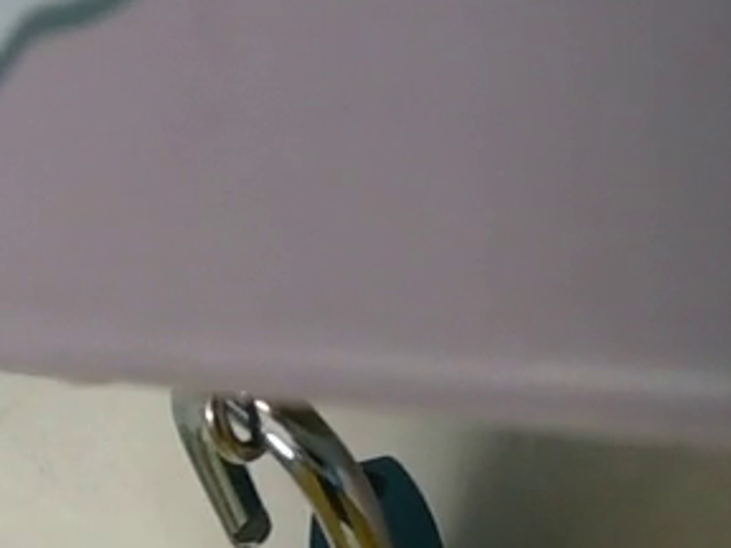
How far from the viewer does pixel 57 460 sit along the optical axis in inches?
5.56

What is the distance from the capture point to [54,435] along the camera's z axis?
142mm

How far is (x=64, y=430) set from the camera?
0.140 metres

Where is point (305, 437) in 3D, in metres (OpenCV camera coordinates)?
(-0.005, 0.013, 0.076)

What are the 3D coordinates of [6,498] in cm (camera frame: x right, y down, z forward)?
(-5.4, 3.4, 14.7)

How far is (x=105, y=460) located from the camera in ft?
0.444

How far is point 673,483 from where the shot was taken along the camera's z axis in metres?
0.092

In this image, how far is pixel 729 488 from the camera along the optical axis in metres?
0.090

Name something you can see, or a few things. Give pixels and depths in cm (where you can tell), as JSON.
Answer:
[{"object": "tin", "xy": [567, 166]}, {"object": "silver shackle", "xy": [343, 506], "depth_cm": 7.6}]

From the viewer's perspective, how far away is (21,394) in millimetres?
146

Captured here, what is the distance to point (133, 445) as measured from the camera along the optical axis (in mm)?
133
